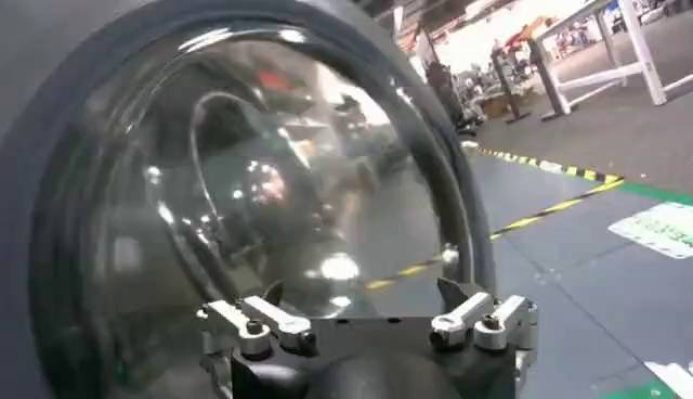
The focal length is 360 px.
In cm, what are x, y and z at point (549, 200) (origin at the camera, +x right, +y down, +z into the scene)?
(95.8, -1.9, 168.5)

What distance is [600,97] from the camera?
3471 millimetres

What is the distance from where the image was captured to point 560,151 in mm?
2372

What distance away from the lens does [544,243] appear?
1322 millimetres

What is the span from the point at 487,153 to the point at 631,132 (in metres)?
1.75

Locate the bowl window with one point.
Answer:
(270, 205)

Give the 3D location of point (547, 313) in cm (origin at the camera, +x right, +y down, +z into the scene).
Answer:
(53.3, 29.2, 94.6)

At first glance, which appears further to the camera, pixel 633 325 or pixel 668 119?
pixel 668 119

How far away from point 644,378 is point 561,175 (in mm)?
1505

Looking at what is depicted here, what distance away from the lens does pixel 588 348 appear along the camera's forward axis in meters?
0.77

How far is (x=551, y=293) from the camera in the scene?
102.0cm

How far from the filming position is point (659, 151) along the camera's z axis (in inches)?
62.06

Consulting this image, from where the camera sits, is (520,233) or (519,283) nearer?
(519,283)

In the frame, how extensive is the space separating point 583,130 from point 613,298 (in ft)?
7.12

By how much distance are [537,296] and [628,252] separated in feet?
0.93

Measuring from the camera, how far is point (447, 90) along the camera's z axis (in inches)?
215.56

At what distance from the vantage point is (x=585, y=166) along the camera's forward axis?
187.1cm

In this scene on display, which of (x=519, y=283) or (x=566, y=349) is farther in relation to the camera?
(x=519, y=283)
